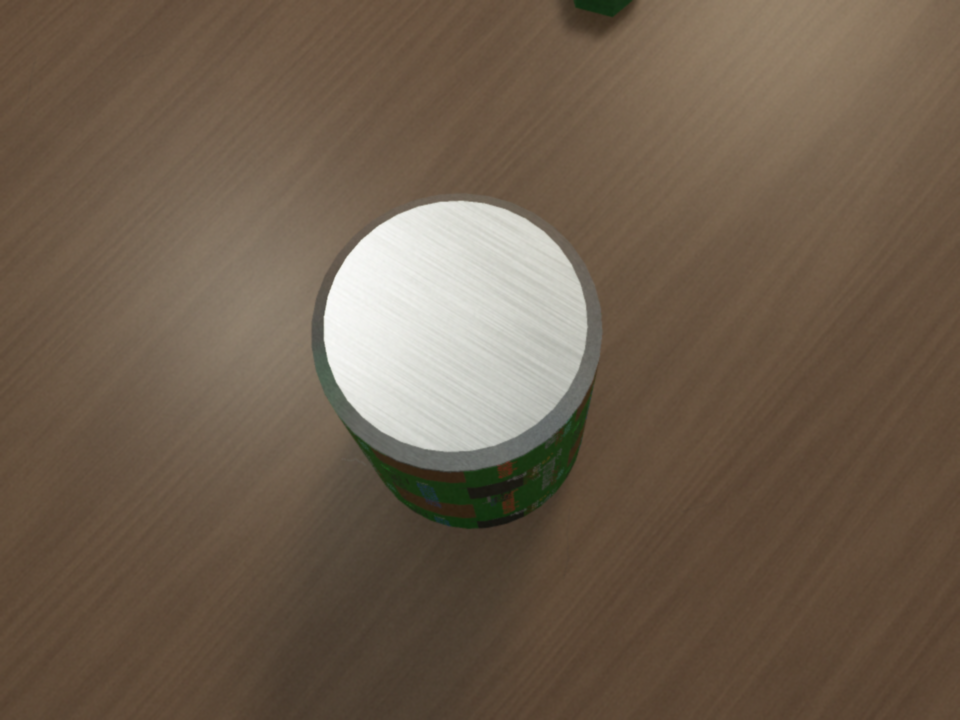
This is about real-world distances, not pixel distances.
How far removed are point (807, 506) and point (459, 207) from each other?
0.167m

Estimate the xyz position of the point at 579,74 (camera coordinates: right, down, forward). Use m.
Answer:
(0.037, -0.107, 0.426)

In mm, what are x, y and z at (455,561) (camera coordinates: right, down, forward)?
(-8, 67, 376)

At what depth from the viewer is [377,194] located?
0.415 meters

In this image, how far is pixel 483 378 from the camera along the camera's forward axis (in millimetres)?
280

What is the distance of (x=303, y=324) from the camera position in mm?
402

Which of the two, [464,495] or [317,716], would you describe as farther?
[317,716]

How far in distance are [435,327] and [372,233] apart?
30mm

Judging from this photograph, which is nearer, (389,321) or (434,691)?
(389,321)

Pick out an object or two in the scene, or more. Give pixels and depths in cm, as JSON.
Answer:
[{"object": "can", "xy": [461, 355], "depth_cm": 28.1}]

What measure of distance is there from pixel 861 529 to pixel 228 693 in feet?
0.701

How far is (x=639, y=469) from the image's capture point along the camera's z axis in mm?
383

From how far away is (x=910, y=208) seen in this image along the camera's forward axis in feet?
1.329

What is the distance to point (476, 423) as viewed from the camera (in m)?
0.276

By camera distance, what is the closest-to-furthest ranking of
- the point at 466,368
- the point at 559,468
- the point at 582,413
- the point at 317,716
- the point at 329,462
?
the point at 466,368 < the point at 582,413 < the point at 559,468 < the point at 317,716 < the point at 329,462

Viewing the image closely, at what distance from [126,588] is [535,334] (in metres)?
0.183

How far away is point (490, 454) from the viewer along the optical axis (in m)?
0.276

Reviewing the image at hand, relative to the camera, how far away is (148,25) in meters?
0.439
